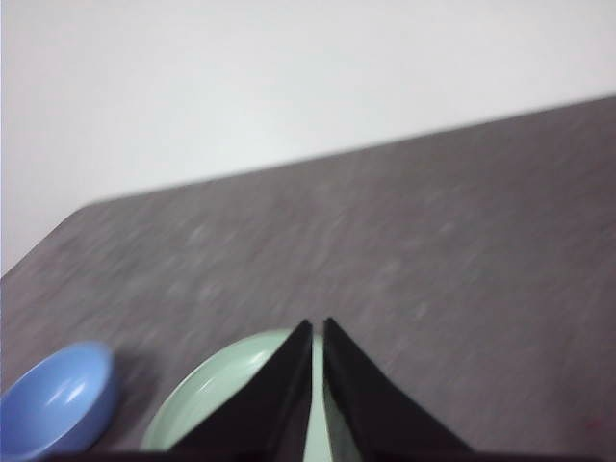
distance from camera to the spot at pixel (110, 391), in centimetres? The depth of the spot at pixel (110, 391) is 44 centimetres.
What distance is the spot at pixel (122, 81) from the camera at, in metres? The distance from the camera to the spot at pixel (122, 81) is 0.81 metres.
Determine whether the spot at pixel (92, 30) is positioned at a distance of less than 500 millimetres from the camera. No.
